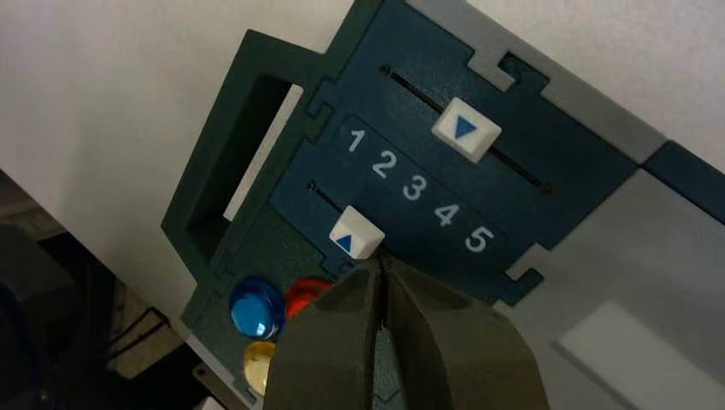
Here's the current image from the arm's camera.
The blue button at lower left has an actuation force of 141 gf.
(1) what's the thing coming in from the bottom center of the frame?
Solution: It's the gripper, with its two fingers together.
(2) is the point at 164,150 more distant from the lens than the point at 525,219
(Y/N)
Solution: Y.
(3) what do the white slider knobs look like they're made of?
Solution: They look like they're made of plastic.
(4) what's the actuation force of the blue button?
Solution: The blue button's actuation force is 141 gf.
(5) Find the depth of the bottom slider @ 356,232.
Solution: 141 mm.
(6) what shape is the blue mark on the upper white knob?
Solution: The blue mark is a triangle.
